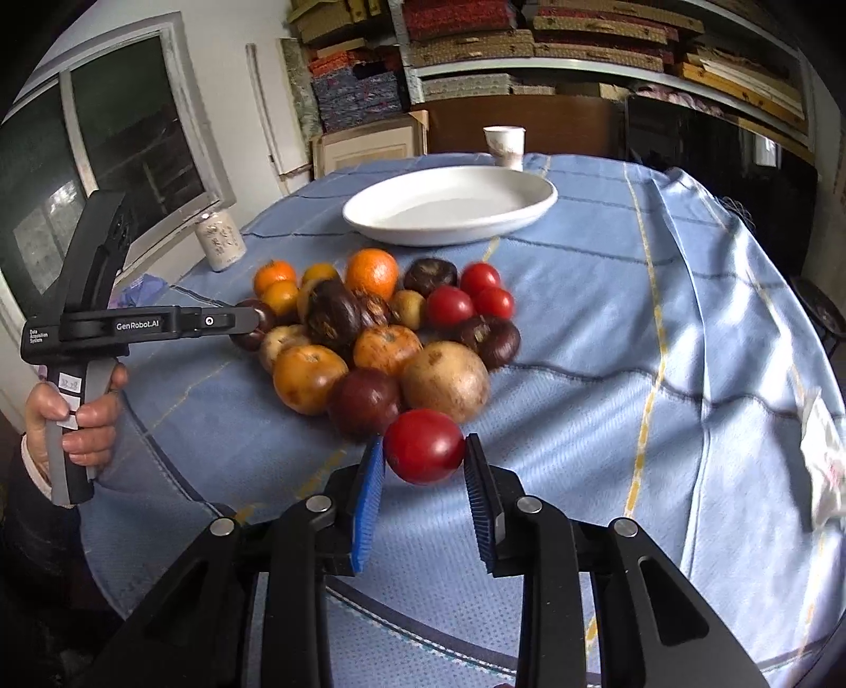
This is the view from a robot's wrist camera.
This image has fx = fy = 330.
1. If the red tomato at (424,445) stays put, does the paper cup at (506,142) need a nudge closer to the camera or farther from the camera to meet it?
closer
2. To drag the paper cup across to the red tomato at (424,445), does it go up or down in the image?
down
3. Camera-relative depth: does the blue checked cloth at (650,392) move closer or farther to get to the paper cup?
farther
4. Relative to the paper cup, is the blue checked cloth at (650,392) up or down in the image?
down
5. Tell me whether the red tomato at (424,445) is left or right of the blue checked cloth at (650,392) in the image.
left
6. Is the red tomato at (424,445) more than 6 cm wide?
Nope
